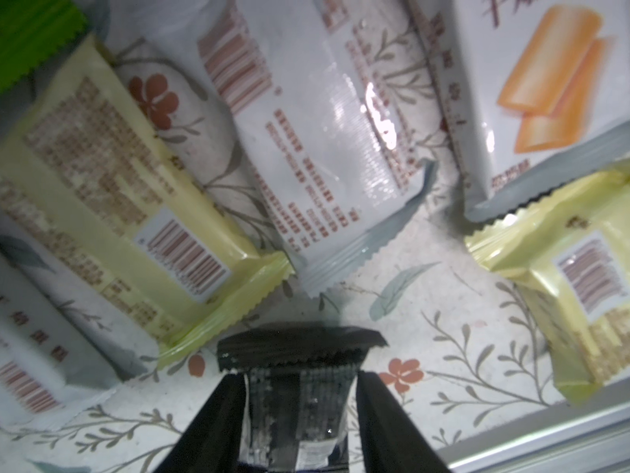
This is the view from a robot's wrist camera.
Question: Is it pixel <330, 45> or pixel <453, 189> that's closer to the camera?
A) pixel <330, 45>
B) pixel <453, 189>
Answer: A

Question: Is it pixel <510, 360> or pixel <522, 257> that's closer to the camera?
A) pixel <510, 360>
B) pixel <522, 257>
Answer: B

Question: Is it pixel <293, 140> or pixel <49, 298> that's closer to the camera?
A) pixel <49, 298>
B) pixel <293, 140>
Answer: B

Question: Does the black cookie packet @ <299, 409> sit beyond the 4 centimetres mark from the camera?
A) No
B) Yes
Answer: B

Question: How far does pixel <525, 88> lie from the point of view of this shot?
A) 7 centimetres
B) 10 centimetres
Answer: A

